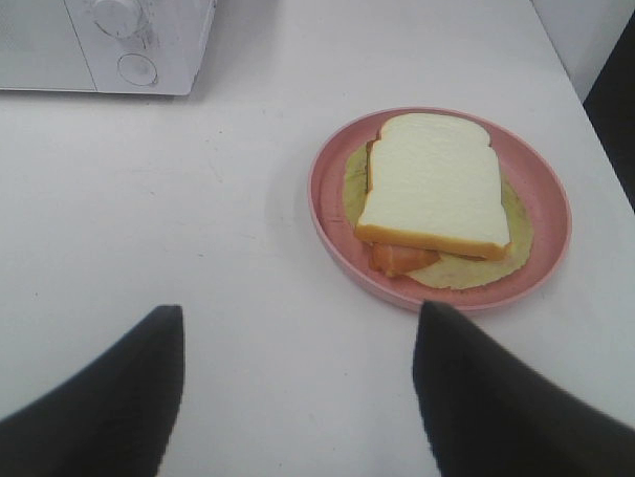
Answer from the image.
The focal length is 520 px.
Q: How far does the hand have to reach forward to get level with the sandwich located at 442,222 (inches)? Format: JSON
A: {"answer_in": 9.7}
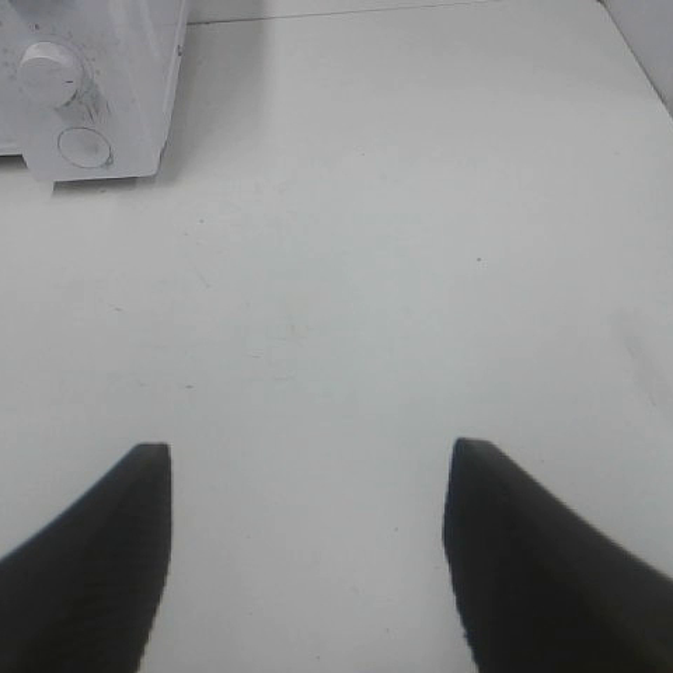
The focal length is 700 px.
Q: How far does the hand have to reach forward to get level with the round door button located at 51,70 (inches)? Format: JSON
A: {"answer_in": 14.2}
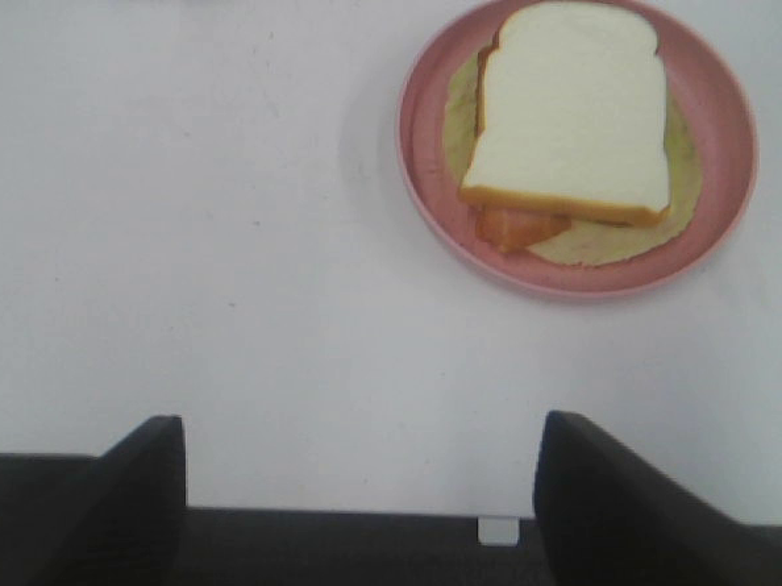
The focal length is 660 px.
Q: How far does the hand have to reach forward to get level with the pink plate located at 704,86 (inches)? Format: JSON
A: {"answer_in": 12.4}
